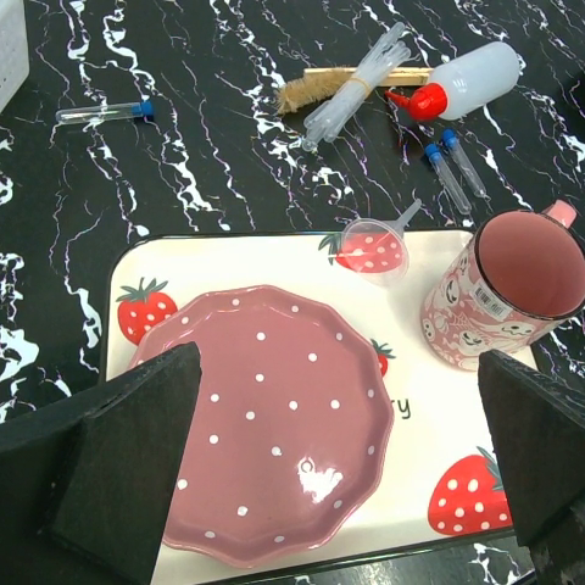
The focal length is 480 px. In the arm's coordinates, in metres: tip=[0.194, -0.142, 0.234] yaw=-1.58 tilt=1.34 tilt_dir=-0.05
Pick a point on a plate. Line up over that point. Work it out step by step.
Plate: at (288, 439)
Going straight down, the gripper lands at: (291, 459)
Offset right in the image ≈ -0.003 m
Offset up in the image ≈ 0.014 m
Image right, in the arm's axes = (cos(yaw), sin(yaw)) = (cos(-1.58), sin(-1.58)) = (-0.009, -1.000)
Image up, in the arm's axes = (-sin(yaw), cos(yaw)) = (1.000, -0.009)
Move = offset right · image right + offset up · image up = -0.003 · (-0.009, -1.000) + 0.014 · (1.000, -0.009) = (0.014, 0.003) m
Target = tip + move = (0.194, -0.142) + (0.014, 0.003) = (0.208, -0.139) m
Length of the move = √(0.014² + 0.003²) = 0.014 m
Lined up to begin with (within 0.02 m)? 0.014 < 0.02, so yes
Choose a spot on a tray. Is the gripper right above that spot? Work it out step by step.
Tray: at (439, 432)
Going straight down, the gripper lands at: (291, 459)
Offset right in the image ≈ 0.117 m
Offset up in the image ≈ 0.027 m
Image right, in the arm's axes = (cos(yaw), sin(yaw)) = (cos(-1.58), sin(-1.58)) = (-0.009, -1.000)
Image up, in the arm's axes = (-sin(yaw), cos(yaw)) = (1.000, -0.009)
Move = offset right · image right + offset up · image up = 0.117 · (-0.009, -1.000) + 0.027 · (1.000, -0.009) = (0.026, -0.117) m
Target = tip + move = (0.194, -0.142) + (0.026, -0.117) = (0.220, -0.259) m
Length of the move = √(0.026² + (-0.117)²) = 0.120 m
Lined up (within 0.02 m)? 0.120 ≥ 0.02, so no
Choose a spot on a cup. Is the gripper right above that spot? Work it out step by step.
Cup: at (518, 280)
Going straight down, the gripper lands at: (291, 459)
Offset right in the image ≈ 0.143 m
Offset up in the image ≈ 0.111 m
Image right, in the arm's axes = (cos(yaw), sin(yaw)) = (cos(-1.58), sin(-1.58)) = (-0.009, -1.000)
Image up, in the arm's axes = (-sin(yaw), cos(yaw)) = (1.000, -0.009)
Move = offset right · image right + offset up · image up = 0.143 · (-0.009, -1.000) + 0.111 · (1.000, -0.009) = (0.110, -0.144) m
Target = tip + move = (0.194, -0.142) + (0.110, -0.144) = (0.304, -0.286) m
Length of the move = √(0.110² + (-0.144)²) = 0.181 m
Lined up (within 0.02 m)? 0.181 ≥ 0.02, so no
